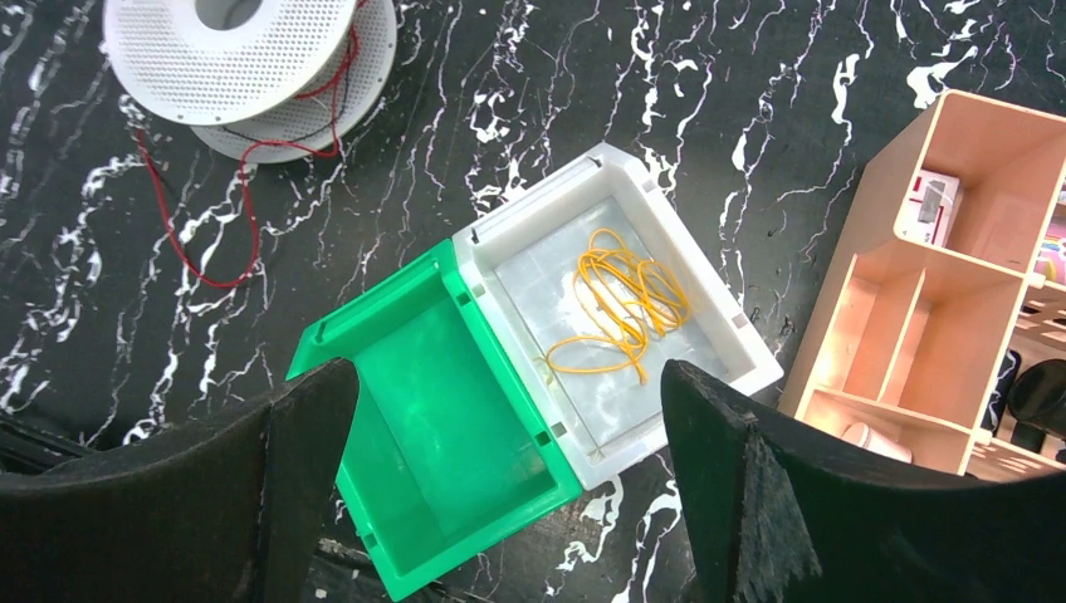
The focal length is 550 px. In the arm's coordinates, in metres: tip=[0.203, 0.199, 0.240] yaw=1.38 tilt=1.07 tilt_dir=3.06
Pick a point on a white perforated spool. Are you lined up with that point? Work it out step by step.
White perforated spool: at (244, 57)
Spot straight below the gripper: (581, 392)
Gap right in the picture ≈ -0.221 m
Gap up in the picture ≈ 0.228 m
Picture right, in the arm's axes = (cos(yaw), sin(yaw)) = (cos(1.38), sin(1.38)) = (0.190, 0.982)
Picture up, in the arm's axes = (-sin(yaw), cos(yaw)) = (-0.982, 0.190)
Move = gap right · picture right + gap up · picture up = -0.221 · (0.190, 0.982) + 0.228 · (-0.982, 0.190) = (-0.266, -0.174) m
Target = tip + move = (0.203, 0.199) + (-0.266, -0.174) = (-0.063, 0.025) m
Distance to move = √((-0.266)² + (-0.174)²) = 0.318 m
Lined up (within 0.02 m)? 0.318 ≥ 0.02, so no
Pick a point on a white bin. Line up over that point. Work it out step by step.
White bin: at (736, 332)
Spot straight below the gripper: (581, 392)
Gap right in the picture ≈ 0.088 m
Gap up in the picture ≈ 0.028 m
Picture right, in the arm's axes = (cos(yaw), sin(yaw)) = (cos(1.38), sin(1.38)) = (0.190, 0.982)
Picture up, in the arm's axes = (-sin(yaw), cos(yaw)) = (-0.982, 0.190)
Move = gap right · picture right + gap up · picture up = 0.088 · (0.190, 0.982) + 0.028 · (-0.982, 0.190) = (-0.011, 0.092) m
Target = tip + move = (0.203, 0.199) + (-0.011, 0.092) = (0.192, 0.291) m
Distance to move = √((-0.011)² + 0.092²) = 0.093 m
Already lined up (within 0.02 m)? 0.093 ≥ 0.02, so no
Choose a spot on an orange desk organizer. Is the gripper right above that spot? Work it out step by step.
Orange desk organizer: at (932, 289)
Spot straight below the gripper: (581, 392)
Gap right in the picture ≈ 0.204 m
Gap up in the picture ≈ 0.055 m
Picture right, in the arm's axes = (cos(yaw), sin(yaw)) = (cos(1.38), sin(1.38)) = (0.190, 0.982)
Picture up, in the arm's axes = (-sin(yaw), cos(yaw)) = (-0.982, 0.190)
Move = gap right · picture right + gap up · picture up = 0.204 · (0.190, 0.982) + 0.055 · (-0.982, 0.190) = (-0.015, 0.211) m
Target = tip + move = (0.203, 0.199) + (-0.015, 0.211) = (0.188, 0.410) m
Distance to move = √((-0.015)² + 0.211²) = 0.212 m
Lined up (within 0.02 m)? 0.212 ≥ 0.02, so no
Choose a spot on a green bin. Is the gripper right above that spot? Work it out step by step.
Green bin: at (441, 440)
Spot straight below the gripper: (581, 392)
Gap right in the picture ≈ -0.098 m
Gap up in the picture ≈ -0.032 m
Picture right, in the arm's axes = (cos(yaw), sin(yaw)) = (cos(1.38), sin(1.38)) = (0.190, 0.982)
Picture up, in the arm's axes = (-sin(yaw), cos(yaw)) = (-0.982, 0.190)
Move = gap right · picture right + gap up · picture up = -0.098 · (0.190, 0.982) + (-0.032) · (-0.982, 0.190) = (0.013, -0.102) m
Target = tip + move = (0.203, 0.199) + (0.013, -0.102) = (0.216, 0.097) m
Distance to move = √(0.013² + (-0.102)²) = 0.103 m
Lined up (within 0.02 m)? 0.103 ≥ 0.02, so no
